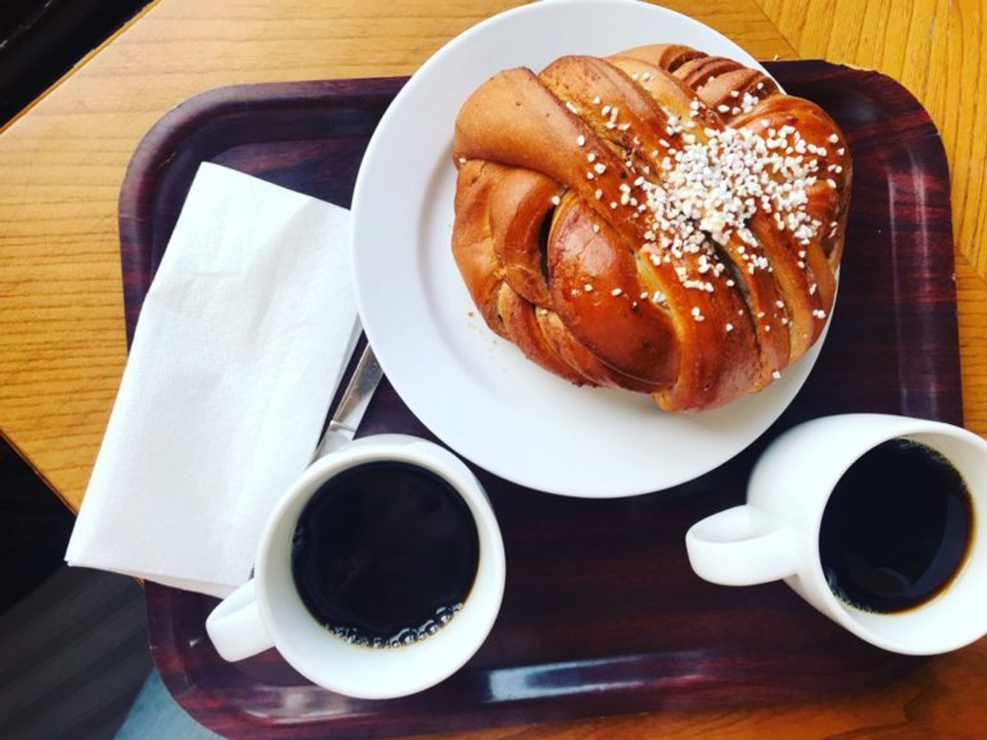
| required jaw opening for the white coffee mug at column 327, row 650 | 9.0 cm |
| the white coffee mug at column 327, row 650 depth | 55.0 cm |
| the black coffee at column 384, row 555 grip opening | 7.3 cm |
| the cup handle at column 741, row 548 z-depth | 52.8 cm |
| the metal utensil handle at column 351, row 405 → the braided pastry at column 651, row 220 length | 14.9 cm |
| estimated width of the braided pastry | 14.3 cm |
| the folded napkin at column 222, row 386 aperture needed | 8.3 cm |
